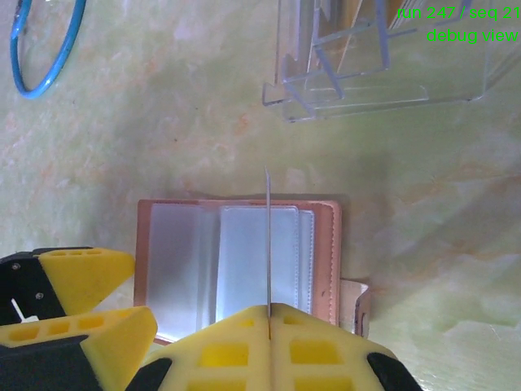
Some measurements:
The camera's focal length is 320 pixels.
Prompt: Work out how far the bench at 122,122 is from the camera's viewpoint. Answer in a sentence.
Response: The camera's distance to the bench at 122,122 comes out to 0.291 metres.

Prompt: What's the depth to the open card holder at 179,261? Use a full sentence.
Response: The open card holder at 179,261 lies at roughly 0.232 metres from the camera.

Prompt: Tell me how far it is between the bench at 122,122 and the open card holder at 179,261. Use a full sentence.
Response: Going straight from the bench at 122,122 to the open card holder at 179,261 covers 0.146 metres.

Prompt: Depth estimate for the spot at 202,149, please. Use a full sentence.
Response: In camera coordinates, the spot at 202,149 has a depth of 0.231 metres.

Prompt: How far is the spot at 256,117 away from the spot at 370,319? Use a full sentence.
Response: The distance of the spot at 256,117 from the spot at 370,319 is about 0.135 metres.

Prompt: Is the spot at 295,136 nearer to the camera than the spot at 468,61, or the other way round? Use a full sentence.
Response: Of the spot at 468,61 and the spot at 295,136, nearest the camera position is the spot at 468,61.

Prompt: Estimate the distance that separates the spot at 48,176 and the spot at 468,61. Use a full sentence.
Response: Going straight from the spot at 48,176 to the spot at 468,61 covers 0.414 metres.

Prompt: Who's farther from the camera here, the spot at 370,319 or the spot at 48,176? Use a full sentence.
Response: In terms of distance to the camera, between the spot at 370,319 and the spot at 48,176 the larger belongs to the spot at 48,176.

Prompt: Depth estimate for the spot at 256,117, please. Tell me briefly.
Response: The camera depth at the spot at 256,117 is 0.205 metres.

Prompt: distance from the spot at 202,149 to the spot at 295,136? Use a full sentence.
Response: The spot at 202,149 and the spot at 295,136 sit about 0.077 metres from each other.

